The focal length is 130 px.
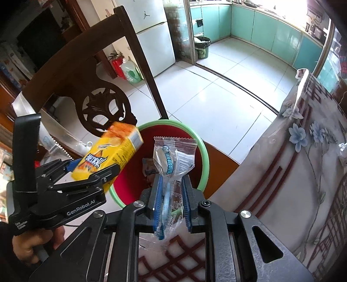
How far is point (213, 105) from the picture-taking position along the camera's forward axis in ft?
3.775

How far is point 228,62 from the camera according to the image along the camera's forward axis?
140.4 cm

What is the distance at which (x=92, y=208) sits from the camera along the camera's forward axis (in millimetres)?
108

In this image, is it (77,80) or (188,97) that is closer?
(77,80)

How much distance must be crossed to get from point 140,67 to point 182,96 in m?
0.937

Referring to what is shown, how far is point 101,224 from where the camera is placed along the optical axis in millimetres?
55

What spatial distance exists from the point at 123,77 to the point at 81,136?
0.943 m

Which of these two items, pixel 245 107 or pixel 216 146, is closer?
pixel 216 146

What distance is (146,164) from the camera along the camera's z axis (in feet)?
1.509

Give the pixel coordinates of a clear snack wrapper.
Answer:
[171,158]

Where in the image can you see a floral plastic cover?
[303,162]

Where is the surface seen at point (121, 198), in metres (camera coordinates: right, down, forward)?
(-0.116, 0.132, 0.276)

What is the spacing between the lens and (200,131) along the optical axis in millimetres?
1063

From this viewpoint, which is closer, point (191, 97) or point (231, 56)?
point (191, 97)

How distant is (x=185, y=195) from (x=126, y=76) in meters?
1.699

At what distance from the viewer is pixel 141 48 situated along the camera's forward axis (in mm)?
310

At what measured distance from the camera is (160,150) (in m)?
0.132

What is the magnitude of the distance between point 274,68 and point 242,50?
0.593 metres

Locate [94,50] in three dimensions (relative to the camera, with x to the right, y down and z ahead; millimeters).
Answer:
(-199, -238, 242)
